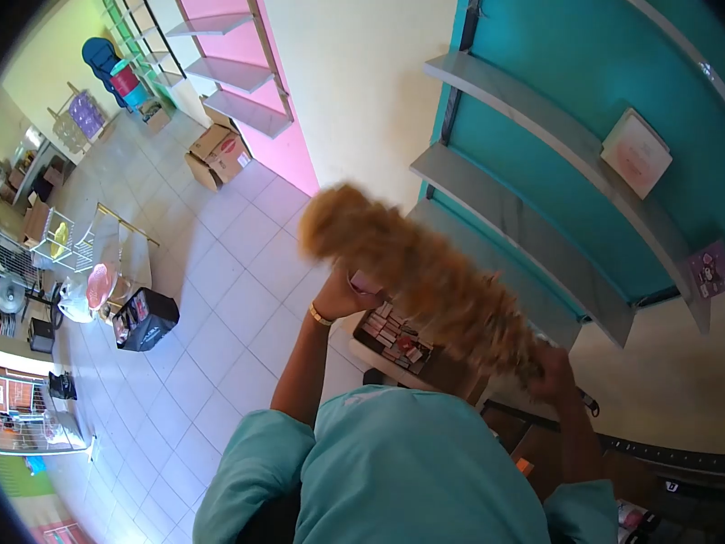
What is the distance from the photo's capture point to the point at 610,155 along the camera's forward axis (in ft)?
0.71

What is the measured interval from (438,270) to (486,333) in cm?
8.6

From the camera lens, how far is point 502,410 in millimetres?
1013

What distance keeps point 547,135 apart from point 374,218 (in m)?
0.24

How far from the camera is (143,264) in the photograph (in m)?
1.34

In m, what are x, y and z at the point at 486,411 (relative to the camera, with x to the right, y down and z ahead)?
(0.556, 0.630, 1.058)

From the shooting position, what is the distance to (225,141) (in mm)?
1390

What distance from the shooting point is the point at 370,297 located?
0.34m

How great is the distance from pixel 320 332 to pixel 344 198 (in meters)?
0.18

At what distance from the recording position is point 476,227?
72.4 cm

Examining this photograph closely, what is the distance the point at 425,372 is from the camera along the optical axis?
3.889 feet

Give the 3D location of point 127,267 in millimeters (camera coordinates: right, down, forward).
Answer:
(-1534, -46, 1330)

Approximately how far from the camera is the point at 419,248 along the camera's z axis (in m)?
0.27

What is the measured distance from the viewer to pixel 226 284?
1.41 meters

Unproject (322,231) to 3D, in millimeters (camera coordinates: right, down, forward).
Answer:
(-40, -40, 271)
